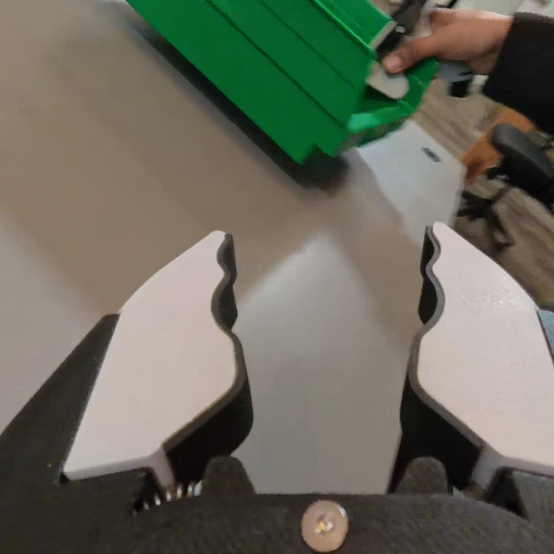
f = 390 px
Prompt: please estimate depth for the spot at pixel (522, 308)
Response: 8.3 cm

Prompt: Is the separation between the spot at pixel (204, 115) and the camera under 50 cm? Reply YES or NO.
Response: YES

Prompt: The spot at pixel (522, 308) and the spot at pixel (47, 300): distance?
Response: 20.0 cm

